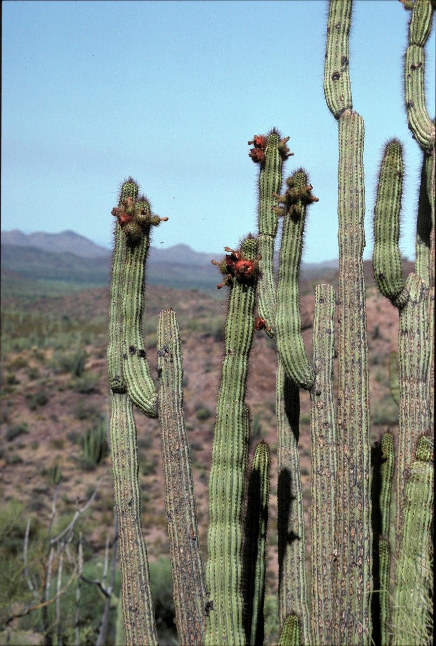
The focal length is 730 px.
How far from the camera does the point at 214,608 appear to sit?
4961 millimetres

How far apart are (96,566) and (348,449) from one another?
1206 cm

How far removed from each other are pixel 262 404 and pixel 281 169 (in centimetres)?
2191

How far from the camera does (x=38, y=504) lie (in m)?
20.5

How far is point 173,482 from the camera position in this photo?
5238 mm

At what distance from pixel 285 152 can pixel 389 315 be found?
26583 millimetres

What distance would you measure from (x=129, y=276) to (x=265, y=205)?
5.77 ft

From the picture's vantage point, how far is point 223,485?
4902 mm

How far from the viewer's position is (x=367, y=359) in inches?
229

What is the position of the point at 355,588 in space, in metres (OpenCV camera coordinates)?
(1.01, 1.95, 5.32)

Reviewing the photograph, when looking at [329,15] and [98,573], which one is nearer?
[329,15]

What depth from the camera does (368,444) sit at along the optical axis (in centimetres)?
557

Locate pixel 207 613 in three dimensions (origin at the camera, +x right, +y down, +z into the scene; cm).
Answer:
(-7, 200, 500)

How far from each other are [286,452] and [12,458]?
1930cm

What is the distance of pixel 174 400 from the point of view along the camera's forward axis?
525cm

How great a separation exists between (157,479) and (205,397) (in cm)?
556

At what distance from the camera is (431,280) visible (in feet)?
18.7

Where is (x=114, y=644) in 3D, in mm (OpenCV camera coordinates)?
(-1910, 5939, 13375)

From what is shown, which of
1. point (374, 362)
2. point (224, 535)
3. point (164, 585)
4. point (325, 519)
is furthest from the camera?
point (374, 362)

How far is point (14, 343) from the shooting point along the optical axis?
37781 millimetres

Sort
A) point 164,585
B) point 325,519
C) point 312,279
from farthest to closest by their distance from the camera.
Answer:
1. point 312,279
2. point 164,585
3. point 325,519

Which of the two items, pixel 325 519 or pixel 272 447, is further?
pixel 272 447

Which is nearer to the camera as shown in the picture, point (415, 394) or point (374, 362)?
point (415, 394)
